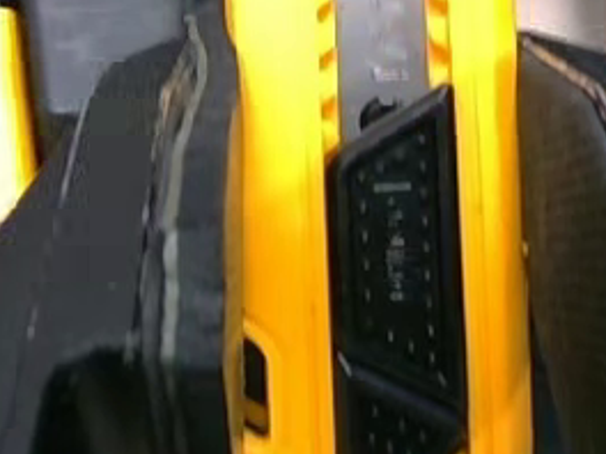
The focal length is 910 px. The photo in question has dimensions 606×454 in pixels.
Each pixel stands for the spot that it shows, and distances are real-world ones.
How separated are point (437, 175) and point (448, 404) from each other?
2.2 cm

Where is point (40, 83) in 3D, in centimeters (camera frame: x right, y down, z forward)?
(-3.7, -2.0, 12.5)

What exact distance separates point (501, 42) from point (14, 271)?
0.05 m

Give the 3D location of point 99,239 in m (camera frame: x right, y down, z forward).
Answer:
(-0.014, 0.001, 0.064)

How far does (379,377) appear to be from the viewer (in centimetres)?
9.3

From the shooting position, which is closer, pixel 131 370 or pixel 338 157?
pixel 131 370

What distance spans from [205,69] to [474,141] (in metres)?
0.03

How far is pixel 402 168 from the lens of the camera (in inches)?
3.58

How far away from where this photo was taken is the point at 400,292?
0.09 meters

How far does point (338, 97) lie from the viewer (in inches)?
3.67

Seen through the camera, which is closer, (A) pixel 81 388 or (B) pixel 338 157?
(A) pixel 81 388

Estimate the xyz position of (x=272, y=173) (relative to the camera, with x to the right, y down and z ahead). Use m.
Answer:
(-0.003, -0.005, 0.089)

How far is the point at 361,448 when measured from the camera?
94 mm

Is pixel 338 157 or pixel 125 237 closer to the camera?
pixel 125 237

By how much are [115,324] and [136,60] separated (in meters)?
0.03

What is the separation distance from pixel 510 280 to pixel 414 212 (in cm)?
1.2

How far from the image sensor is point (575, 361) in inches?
3.05

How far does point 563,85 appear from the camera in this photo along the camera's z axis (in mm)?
79

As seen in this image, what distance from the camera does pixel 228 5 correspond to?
9.0 centimetres

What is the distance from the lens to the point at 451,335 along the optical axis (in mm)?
91
